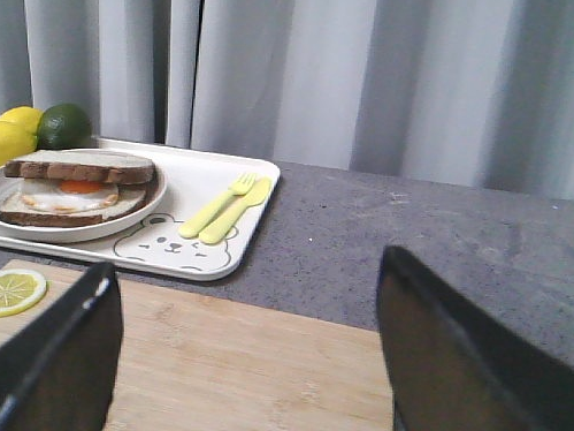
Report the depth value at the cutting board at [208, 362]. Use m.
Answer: 0.391 meters
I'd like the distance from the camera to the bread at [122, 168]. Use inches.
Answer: 23.0 inches
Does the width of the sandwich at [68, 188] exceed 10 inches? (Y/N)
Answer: N
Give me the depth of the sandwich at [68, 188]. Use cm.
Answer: 59.3 centimeters
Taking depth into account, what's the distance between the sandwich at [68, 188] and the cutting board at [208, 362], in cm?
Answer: 27.7 centimeters
